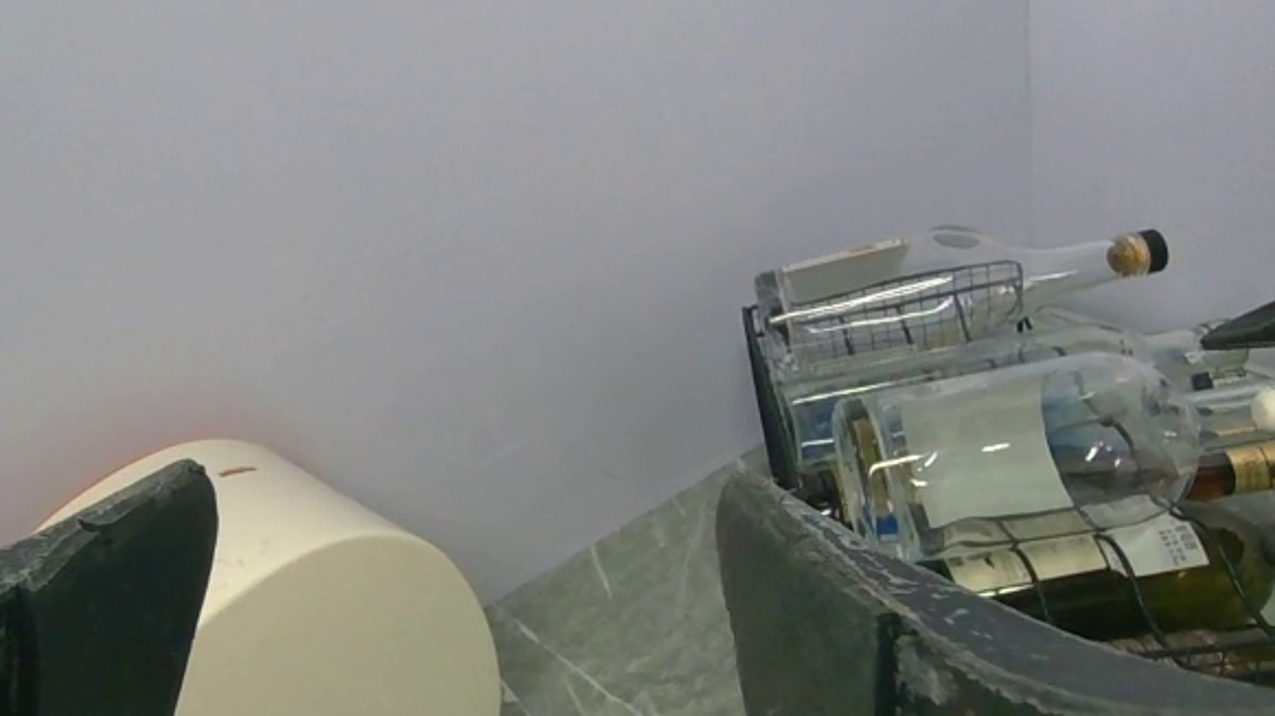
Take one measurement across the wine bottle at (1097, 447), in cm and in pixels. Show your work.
Physical size ≈ 9.5 cm
Opposite edges: (1082, 356), (1110, 526)
Size in pixels = √((1110 - 1082)² + (526 - 356)²) = 172 px
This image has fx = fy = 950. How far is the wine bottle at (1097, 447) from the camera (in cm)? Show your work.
Depth = focal length × physical size / size in pixels = 950 × 9.5 / 172 = 52.5 cm
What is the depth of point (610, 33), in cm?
63.7
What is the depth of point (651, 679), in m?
0.629
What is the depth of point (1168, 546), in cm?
50.1
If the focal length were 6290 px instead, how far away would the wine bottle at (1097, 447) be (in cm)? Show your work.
Depth = focal length × physical size / size in pixels = 6290 × 9.5 / 172 = 347.4 cm
